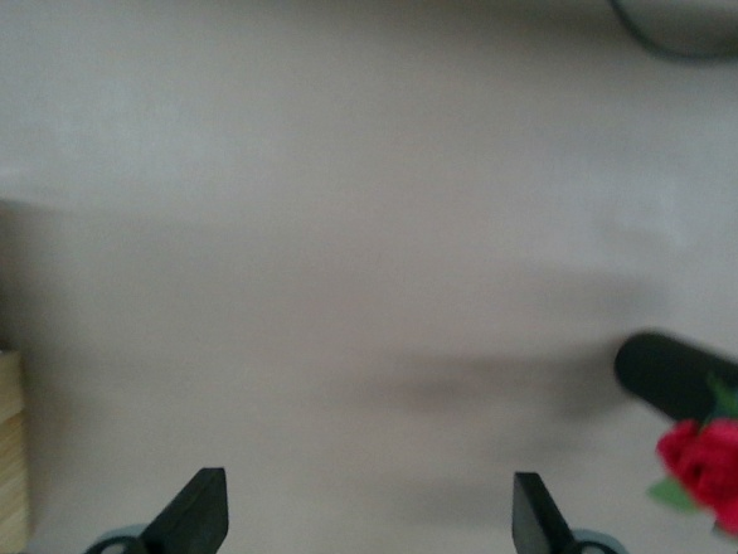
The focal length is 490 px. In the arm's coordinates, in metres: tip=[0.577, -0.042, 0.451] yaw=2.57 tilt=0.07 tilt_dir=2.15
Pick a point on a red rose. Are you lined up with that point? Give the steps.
Red rose: pixel (734, 469)
Where the gripper would land: (370, 300)
Gap right in the image ≈ 0.229 m
Gap up in the image ≈ -0.067 m
Image right, in the arm's axes = (cos(yaw), sin(yaw)) = (cos(2.57), sin(2.57)) = (-0.841, 0.541)
Image up, in the arm's axes = (-sin(yaw), cos(yaw)) = (-0.541, -0.841)
Move = gap right × image right + gap up × image up = 0.229 × (-0.841, 0.541) + (-0.067) × (-0.541, -0.841) = (-0.156, 0.180) m
Target = tip + move = (0.577, -0.042) + (-0.156, 0.180) = (0.421, 0.138) m
Length of the move = √((-0.156)² + 0.180²) = 0.238 m
Lined up (within 0.02 m)? 0.238 ≥ 0.02, so no
